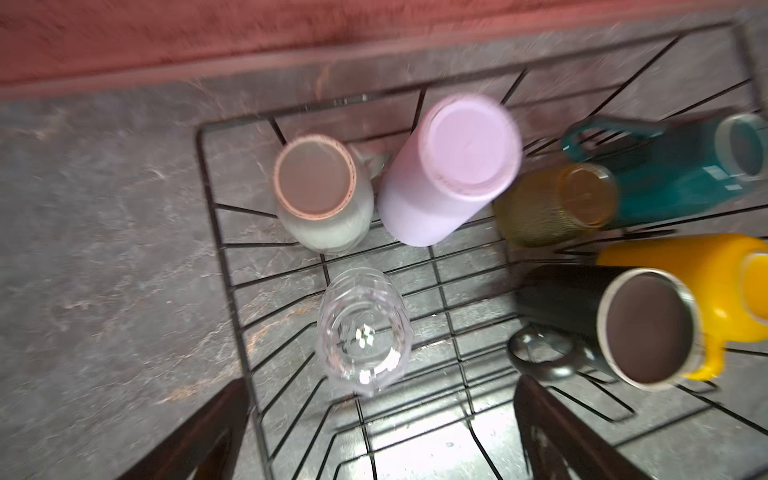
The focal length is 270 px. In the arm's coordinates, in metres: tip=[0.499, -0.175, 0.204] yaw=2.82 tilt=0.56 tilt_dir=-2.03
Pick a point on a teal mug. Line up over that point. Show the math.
Teal mug: at (686, 162)
Where the gripper would land: (366, 331)
Error right in the image ≈ 0.234 m
Error up in the image ≈ 0.112 m
Image right, in the arm's axes = (cos(yaw), sin(yaw)) = (cos(2.82), sin(2.82)) = (-0.949, 0.316)
Image up, in the arm's axes = (-sin(yaw), cos(yaw)) = (-0.316, -0.949)
Move = error right × image right + error up × image up = 0.234 × (-0.949, 0.316) + 0.112 × (-0.316, -0.949) = (-0.257, -0.032) m
Target = tip + move = (0.499, -0.175) + (-0.257, -0.032) = (0.242, -0.207) m
Length of the move = √((-0.257)² + (-0.032)²) = 0.259 m
Lined up to begin with (within 0.02 m)? 0.259 ≥ 0.02, so no
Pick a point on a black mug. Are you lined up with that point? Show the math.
Black mug: at (622, 312)
Where the gripper would land: (366, 331)
Error right in the image ≈ 0.180 m
Error up in the image ≈ 0.011 m
Image right, in the arm's axes = (cos(yaw), sin(yaw)) = (cos(2.82), sin(2.82)) = (-0.949, 0.316)
Image up, in the arm's axes = (-sin(yaw), cos(yaw)) = (-0.316, -0.949)
Move = error right × image right + error up × image up = 0.180 × (-0.949, 0.316) + 0.011 × (-0.316, -0.949) = (-0.174, 0.046) m
Target = tip + move = (0.499, -0.175) + (-0.174, 0.046) = (0.325, -0.129) m
Length of the move = √((-0.174)² + 0.046²) = 0.180 m
Lined up (within 0.02 m)? 0.180 ≥ 0.02, so no
